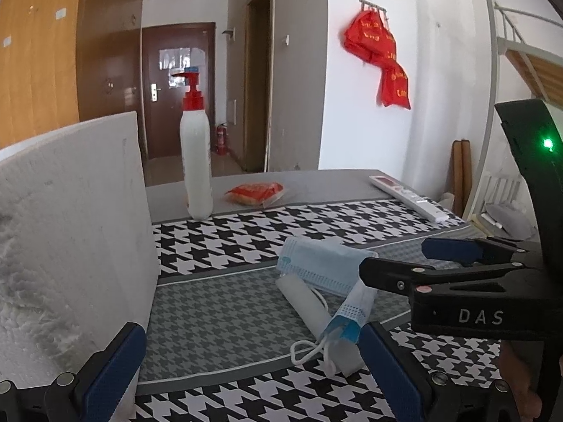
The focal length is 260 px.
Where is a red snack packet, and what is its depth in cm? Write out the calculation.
Location: (256, 192)
Edges: (226, 196), (279, 193)
Size in pixels = sqrt((279 - 226)**2 + (196 - 193)**2) = 53 px
Physical size ~ 8.2 cm
Distance = focal length * physical size / size in pixels = 260 * 8.2 / 53 = 40.2 cm
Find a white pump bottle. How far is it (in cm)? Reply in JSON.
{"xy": [198, 167], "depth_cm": 30.9}
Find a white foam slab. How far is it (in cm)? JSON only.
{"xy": [41, 242], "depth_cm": 7.0}
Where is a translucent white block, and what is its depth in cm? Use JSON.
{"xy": [307, 305], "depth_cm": 20.6}
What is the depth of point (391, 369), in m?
0.074
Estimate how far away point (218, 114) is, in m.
3.373
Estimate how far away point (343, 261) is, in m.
0.220
